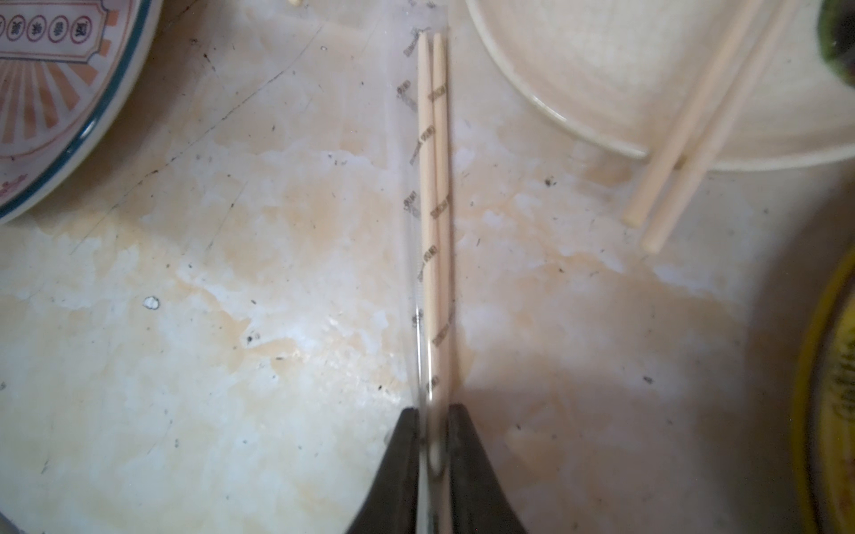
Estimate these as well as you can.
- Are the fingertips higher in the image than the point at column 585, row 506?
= yes
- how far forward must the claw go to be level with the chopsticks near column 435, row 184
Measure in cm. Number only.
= 4.3
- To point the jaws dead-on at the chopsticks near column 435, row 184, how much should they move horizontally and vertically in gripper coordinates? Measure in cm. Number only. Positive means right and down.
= (0.1, -6.4)
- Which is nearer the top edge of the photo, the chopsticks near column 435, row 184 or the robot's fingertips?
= the chopsticks near column 435, row 184
